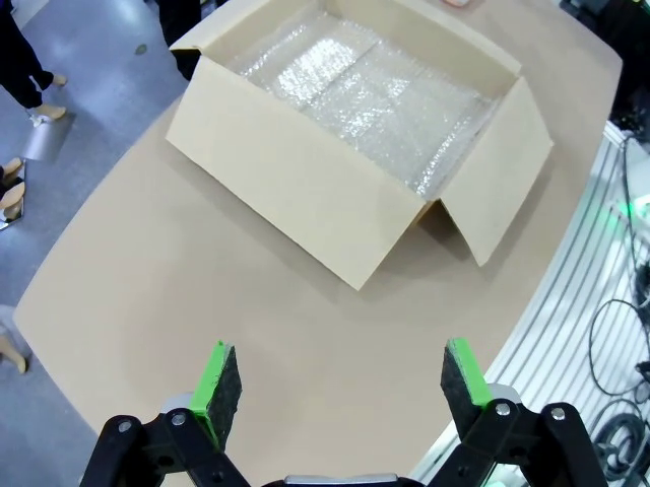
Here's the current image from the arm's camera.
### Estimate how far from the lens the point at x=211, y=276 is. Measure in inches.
17.8

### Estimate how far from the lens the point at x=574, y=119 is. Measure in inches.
20.5

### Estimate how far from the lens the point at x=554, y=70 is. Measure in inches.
21.5

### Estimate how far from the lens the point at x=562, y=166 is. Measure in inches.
19.6

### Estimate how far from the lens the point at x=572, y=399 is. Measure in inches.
21.5

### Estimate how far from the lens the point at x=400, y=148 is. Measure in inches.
18.8

